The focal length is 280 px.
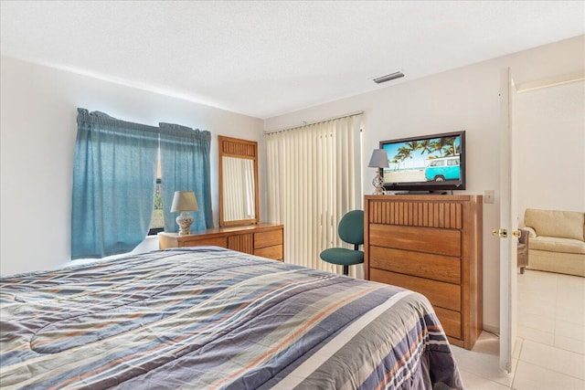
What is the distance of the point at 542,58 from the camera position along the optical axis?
2.32 metres

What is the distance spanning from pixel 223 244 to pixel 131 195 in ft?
3.67

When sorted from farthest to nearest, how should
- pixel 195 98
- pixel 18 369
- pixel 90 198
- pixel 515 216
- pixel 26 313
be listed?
pixel 195 98 → pixel 90 198 → pixel 515 216 → pixel 26 313 → pixel 18 369

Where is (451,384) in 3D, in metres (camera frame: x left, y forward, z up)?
(-0.68, 1.21, -0.81)

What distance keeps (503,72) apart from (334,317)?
2021 millimetres

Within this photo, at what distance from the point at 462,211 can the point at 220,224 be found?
286 cm

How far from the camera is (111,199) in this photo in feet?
9.58

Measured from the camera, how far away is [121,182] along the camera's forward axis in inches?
118

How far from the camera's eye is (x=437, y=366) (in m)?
1.24

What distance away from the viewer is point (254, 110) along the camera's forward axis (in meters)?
4.11

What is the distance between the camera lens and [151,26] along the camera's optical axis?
2.02 m

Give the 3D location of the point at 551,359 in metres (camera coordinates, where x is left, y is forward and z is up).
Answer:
(-1.90, 2.08, -1.21)

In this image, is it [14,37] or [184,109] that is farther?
[184,109]

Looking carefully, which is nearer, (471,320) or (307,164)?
(471,320)

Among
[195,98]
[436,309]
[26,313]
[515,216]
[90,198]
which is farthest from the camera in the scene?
[195,98]

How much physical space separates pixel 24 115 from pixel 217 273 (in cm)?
245

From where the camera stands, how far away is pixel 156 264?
1.74 meters

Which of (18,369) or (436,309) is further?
(436,309)

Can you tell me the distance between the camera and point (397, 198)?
262 centimetres

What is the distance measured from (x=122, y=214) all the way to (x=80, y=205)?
368 mm

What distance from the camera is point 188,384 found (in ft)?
2.29

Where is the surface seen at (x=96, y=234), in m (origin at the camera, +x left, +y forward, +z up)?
(1.94, 2.81, -0.39)

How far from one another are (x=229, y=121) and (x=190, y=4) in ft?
7.59
